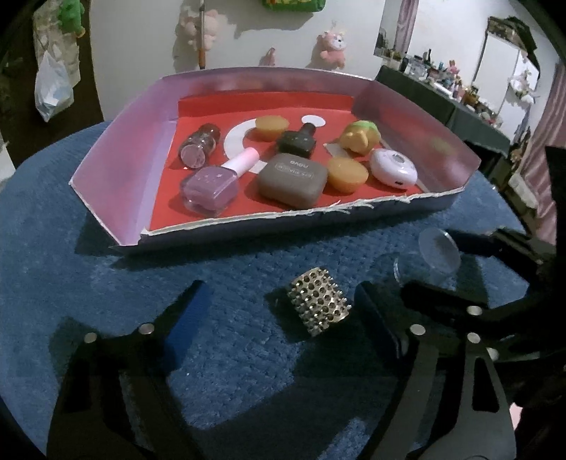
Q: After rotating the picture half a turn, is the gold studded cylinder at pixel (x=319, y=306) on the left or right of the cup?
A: right
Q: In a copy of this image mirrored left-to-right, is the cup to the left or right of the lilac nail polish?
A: left
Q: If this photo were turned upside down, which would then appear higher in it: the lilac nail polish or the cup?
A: the cup
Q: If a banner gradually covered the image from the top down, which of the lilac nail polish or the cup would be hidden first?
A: the lilac nail polish
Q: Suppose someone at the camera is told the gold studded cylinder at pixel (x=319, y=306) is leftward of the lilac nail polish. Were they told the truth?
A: no
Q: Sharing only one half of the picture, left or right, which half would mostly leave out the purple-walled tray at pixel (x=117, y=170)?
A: right
